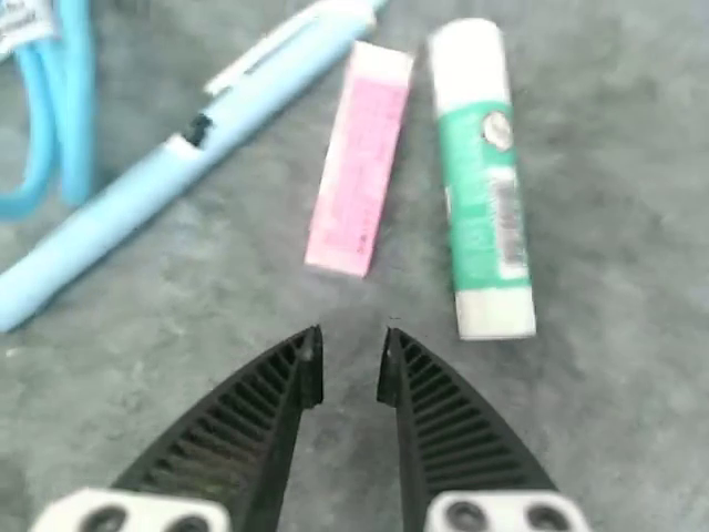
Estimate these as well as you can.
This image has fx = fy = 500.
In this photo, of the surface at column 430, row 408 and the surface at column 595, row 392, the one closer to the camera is the surface at column 430, row 408.
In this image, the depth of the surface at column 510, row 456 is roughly 9 centimeters.
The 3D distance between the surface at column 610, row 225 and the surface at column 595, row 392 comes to 5 centimeters.
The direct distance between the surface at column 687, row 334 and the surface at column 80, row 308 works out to 17 centimeters.
